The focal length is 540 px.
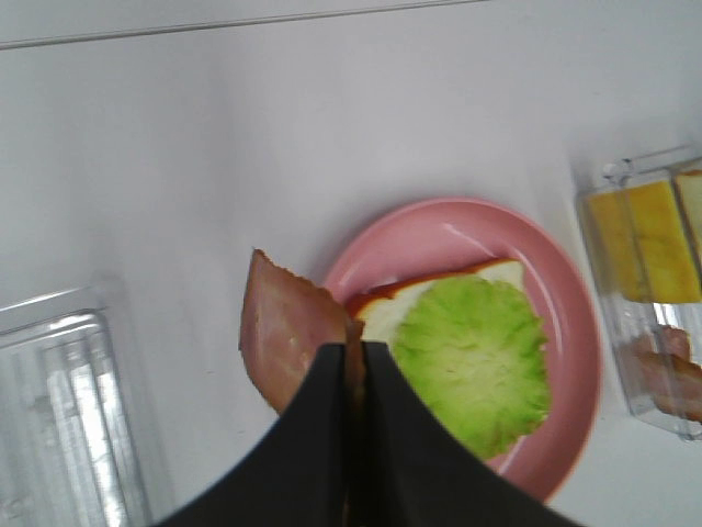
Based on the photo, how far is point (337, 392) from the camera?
0.094 metres

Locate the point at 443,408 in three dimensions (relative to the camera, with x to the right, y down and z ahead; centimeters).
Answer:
(5.8, 10.3, 33.1)

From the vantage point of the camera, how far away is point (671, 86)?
0.461 meters

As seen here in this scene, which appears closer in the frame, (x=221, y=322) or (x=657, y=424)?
(x=221, y=322)

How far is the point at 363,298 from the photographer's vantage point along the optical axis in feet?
1.096

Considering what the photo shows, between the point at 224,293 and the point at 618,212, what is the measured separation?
270 millimetres

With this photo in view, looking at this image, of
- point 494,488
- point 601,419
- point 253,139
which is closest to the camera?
point 494,488

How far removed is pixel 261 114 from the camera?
34.2 cm

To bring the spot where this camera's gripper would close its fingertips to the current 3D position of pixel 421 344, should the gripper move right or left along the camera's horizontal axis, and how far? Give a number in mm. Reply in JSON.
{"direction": "right", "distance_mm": 45}

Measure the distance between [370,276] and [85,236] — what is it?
0.549 feet

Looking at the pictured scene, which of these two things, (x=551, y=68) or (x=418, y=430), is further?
(x=551, y=68)

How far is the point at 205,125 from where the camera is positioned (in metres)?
0.330

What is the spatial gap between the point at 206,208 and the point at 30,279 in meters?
0.100

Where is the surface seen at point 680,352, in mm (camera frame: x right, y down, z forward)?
(256, 88, 422)

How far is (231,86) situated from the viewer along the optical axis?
338 mm

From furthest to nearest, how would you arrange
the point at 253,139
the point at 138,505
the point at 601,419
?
the point at 601,419 → the point at 253,139 → the point at 138,505

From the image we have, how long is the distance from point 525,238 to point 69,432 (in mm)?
299

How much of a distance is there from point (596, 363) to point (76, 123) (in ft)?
1.181

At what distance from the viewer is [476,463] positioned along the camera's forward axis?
73 millimetres

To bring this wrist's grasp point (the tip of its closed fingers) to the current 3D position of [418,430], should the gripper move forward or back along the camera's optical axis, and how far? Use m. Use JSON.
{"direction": "back", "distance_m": 0.039}

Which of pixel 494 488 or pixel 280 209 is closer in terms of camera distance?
pixel 494 488

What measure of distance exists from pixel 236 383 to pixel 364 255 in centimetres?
10.9

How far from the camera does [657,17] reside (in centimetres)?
46.3

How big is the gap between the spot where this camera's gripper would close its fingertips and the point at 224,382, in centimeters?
21.6

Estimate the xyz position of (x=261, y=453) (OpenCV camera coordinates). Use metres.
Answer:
(-0.012, 0.030, 0.076)

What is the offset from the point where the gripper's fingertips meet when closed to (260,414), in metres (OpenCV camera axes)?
(-0.052, 0.072, 0.201)

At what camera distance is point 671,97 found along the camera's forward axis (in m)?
0.460
